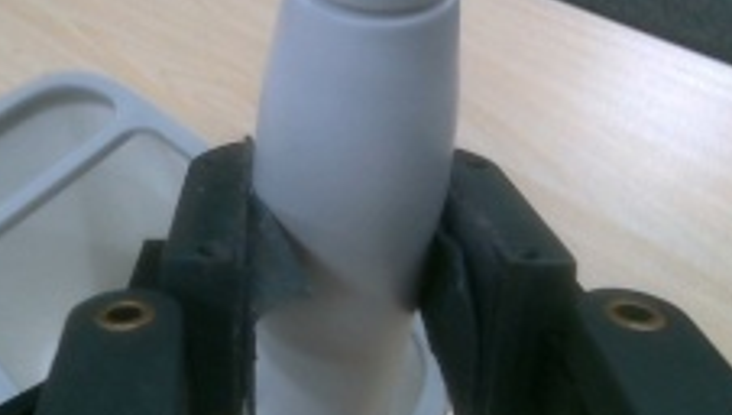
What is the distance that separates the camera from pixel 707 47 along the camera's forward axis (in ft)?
4.468

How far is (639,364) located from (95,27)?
38.1cm

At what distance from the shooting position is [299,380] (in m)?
0.106

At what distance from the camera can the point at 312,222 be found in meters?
0.086

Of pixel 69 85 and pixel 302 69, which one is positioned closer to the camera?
pixel 302 69

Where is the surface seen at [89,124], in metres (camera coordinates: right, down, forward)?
(-0.082, -0.024, 0.200)

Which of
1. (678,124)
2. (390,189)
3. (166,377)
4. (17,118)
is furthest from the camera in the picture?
(678,124)

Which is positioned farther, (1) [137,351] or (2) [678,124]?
(2) [678,124]

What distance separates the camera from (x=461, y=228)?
0.089 m

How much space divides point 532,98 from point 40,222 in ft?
0.808

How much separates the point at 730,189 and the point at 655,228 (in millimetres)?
41

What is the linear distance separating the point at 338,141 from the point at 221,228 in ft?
0.054

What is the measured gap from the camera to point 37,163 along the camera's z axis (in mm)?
199

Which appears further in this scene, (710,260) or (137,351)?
(710,260)

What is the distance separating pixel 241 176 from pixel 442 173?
1.01 inches

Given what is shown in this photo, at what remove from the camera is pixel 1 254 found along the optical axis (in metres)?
0.173

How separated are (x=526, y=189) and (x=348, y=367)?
0.232 meters

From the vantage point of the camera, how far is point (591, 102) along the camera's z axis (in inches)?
13.84

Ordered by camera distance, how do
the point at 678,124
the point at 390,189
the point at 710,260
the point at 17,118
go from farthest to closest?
the point at 678,124 → the point at 710,260 → the point at 17,118 → the point at 390,189

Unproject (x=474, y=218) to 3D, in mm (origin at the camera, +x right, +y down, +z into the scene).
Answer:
(12, 1, 86)

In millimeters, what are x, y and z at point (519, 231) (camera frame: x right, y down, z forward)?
(17, 3, 82)

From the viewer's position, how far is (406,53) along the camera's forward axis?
0.075m

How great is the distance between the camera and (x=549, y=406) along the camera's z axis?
0.264ft
